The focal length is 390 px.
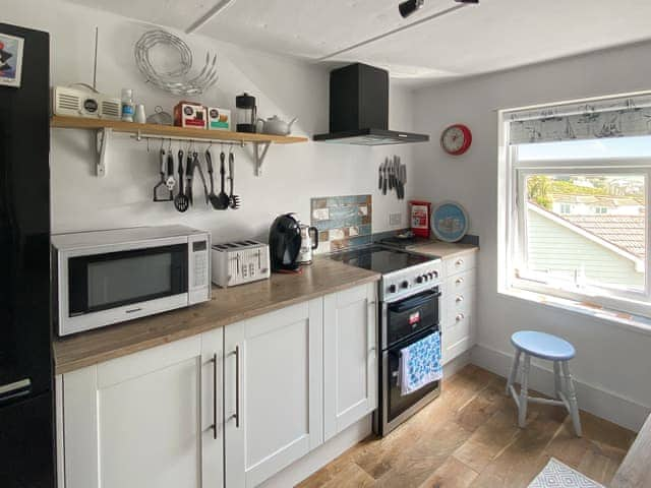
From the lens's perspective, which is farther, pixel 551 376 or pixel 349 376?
pixel 551 376

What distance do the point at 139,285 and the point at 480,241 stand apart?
91.7 inches

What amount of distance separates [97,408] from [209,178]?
119 centimetres

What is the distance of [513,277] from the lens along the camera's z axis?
114 inches

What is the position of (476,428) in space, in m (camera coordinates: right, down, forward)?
(0.87, 1.06, 2.25)

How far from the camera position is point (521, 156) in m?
2.76

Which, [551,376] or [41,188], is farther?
[551,376]

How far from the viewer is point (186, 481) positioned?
1.44 m

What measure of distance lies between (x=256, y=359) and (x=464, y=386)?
5.67 ft

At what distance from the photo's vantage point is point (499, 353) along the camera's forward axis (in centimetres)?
286

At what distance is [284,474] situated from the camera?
5.97 feet

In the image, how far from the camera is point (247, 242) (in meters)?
2.07

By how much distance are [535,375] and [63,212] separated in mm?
2892

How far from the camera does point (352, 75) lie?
2393mm

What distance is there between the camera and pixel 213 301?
1664 millimetres

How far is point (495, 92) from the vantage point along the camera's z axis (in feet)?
8.84

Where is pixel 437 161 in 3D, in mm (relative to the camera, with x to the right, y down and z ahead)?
(884, -652, 3092)

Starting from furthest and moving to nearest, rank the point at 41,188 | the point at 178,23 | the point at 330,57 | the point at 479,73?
the point at 479,73, the point at 330,57, the point at 178,23, the point at 41,188

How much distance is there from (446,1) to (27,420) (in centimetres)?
198

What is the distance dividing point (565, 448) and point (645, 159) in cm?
167

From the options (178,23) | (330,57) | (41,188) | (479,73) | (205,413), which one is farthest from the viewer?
(479,73)

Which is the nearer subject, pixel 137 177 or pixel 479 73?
pixel 137 177

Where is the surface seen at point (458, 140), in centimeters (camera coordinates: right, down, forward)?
(99, -77, 292)
